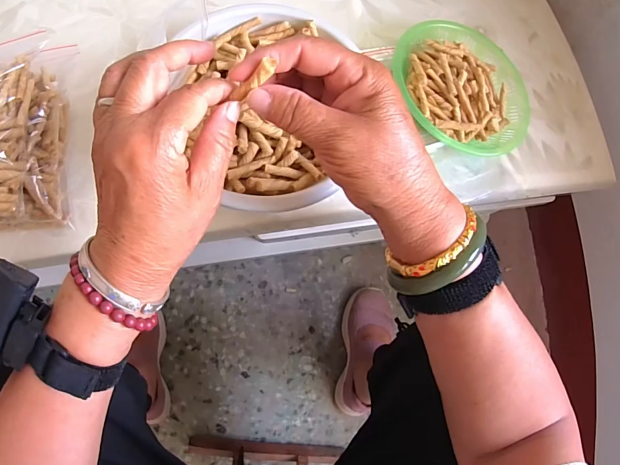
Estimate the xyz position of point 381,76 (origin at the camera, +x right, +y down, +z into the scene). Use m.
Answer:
(0.038, -0.081, 0.203)

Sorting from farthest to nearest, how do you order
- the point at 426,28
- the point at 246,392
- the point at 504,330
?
the point at 246,392, the point at 426,28, the point at 504,330

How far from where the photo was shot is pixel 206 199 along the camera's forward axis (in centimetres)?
20.7

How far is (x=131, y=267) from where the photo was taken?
19.6 cm

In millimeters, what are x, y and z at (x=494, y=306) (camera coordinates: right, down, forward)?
(115, 44, 235)

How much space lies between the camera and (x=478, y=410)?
0.819 feet

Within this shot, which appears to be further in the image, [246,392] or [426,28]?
[246,392]

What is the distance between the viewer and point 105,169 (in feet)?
0.598

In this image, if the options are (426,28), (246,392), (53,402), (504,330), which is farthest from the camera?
(246,392)

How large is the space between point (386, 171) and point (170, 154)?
0.106m

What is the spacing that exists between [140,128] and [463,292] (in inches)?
7.78

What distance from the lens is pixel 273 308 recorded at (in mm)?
789

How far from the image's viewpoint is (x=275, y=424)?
2.458 feet

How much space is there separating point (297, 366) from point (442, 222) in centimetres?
62.7

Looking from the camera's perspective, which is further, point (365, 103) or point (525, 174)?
point (525, 174)

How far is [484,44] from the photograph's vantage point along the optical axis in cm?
41.6

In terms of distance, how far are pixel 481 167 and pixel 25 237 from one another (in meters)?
0.483

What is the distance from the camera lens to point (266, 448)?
723mm

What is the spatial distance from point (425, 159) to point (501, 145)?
23.5 centimetres

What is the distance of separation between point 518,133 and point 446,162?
91 millimetres

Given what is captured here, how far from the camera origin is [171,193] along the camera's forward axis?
18.6cm

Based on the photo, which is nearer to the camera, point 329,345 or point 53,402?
point 53,402

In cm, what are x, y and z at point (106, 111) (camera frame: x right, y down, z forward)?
(-10.3, -6.3, 18.7)
